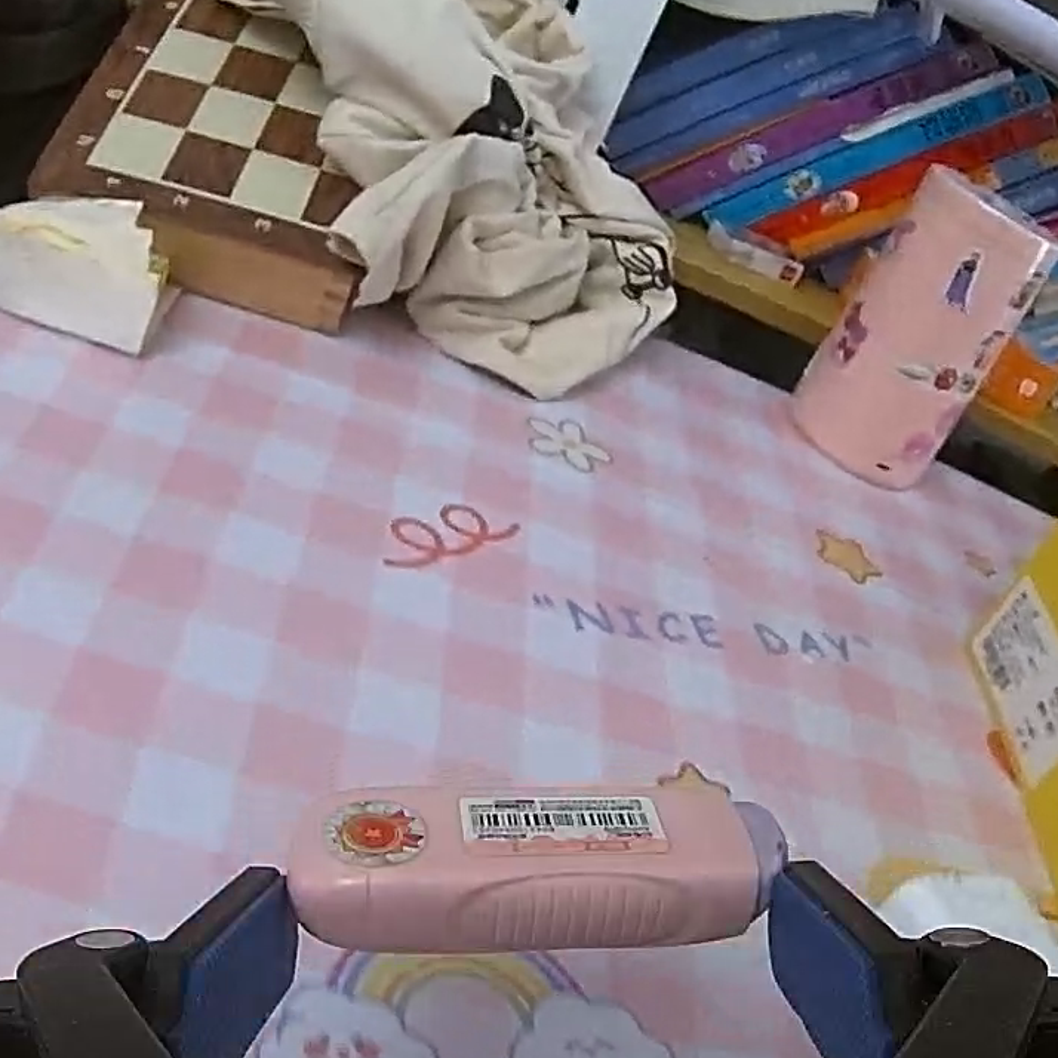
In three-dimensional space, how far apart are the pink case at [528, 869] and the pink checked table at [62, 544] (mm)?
227
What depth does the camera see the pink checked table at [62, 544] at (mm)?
311
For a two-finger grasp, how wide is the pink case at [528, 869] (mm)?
23
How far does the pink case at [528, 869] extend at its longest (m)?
0.067
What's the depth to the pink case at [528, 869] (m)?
0.143
